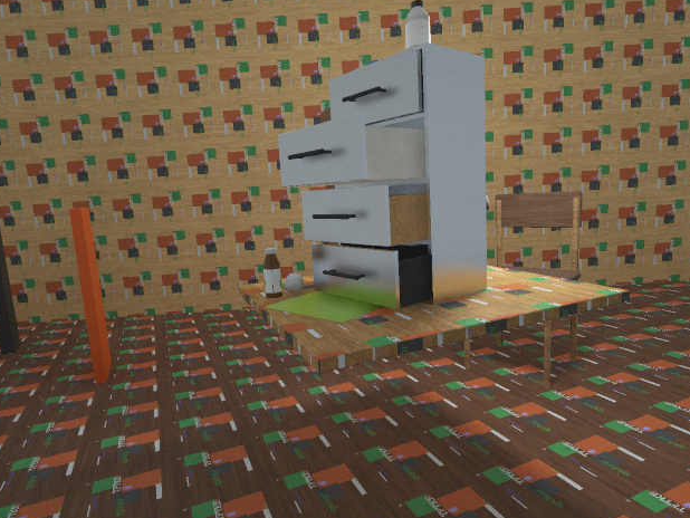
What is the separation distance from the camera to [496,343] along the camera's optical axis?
2.510 m

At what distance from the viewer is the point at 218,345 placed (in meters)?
2.749

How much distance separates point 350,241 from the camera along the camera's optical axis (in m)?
1.071

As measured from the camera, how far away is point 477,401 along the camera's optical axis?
1.852m

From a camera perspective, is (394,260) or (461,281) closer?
(394,260)

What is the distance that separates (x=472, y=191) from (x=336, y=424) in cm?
108.8

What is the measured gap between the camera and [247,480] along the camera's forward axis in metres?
1.417

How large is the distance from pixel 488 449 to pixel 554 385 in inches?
24.74

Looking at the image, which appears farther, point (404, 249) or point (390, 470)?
point (390, 470)

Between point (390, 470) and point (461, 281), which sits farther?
point (390, 470)

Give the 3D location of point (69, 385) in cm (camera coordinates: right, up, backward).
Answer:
(-143.9, -66.2, -225.7)

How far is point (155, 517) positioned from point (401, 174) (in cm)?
120.7

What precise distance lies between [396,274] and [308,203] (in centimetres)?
34.1

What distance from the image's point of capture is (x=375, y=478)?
139.3 cm

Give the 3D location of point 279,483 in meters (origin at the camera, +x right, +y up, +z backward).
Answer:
(-0.209, -0.721, -1.392)

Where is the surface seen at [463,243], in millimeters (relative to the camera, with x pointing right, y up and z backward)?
(309, 40, -1128)

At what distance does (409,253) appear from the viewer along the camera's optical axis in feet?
4.173

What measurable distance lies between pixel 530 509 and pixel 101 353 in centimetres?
206.1

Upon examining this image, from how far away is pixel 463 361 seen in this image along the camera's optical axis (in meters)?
2.282

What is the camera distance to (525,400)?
183.8 cm

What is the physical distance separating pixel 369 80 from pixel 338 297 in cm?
57.7

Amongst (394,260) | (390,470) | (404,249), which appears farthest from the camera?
(390,470)

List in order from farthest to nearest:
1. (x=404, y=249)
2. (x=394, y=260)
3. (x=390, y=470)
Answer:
(x=390, y=470) → (x=404, y=249) → (x=394, y=260)
